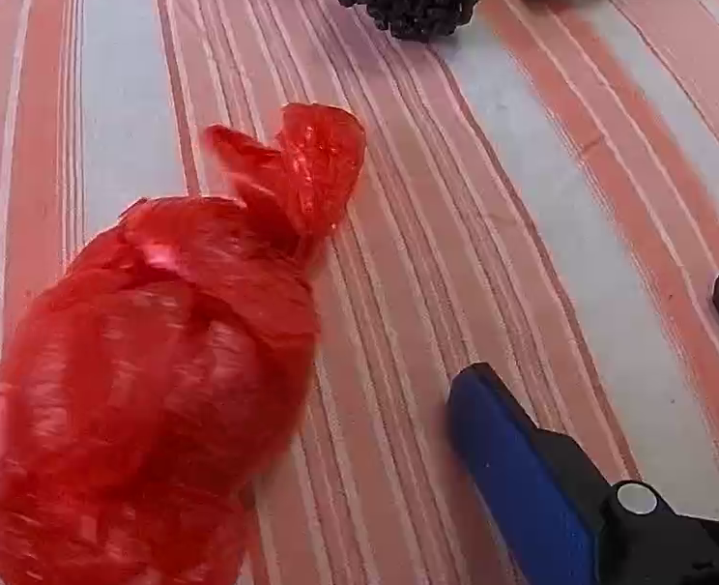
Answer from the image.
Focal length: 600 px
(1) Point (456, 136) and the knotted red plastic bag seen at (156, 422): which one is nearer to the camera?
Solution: the knotted red plastic bag seen at (156, 422)
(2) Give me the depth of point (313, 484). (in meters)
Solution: 0.110m
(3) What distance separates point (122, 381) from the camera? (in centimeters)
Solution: 7.8cm
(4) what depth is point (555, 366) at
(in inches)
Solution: 5.2in
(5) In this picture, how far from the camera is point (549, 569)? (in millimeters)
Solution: 78mm
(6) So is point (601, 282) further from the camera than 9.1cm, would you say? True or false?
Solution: true
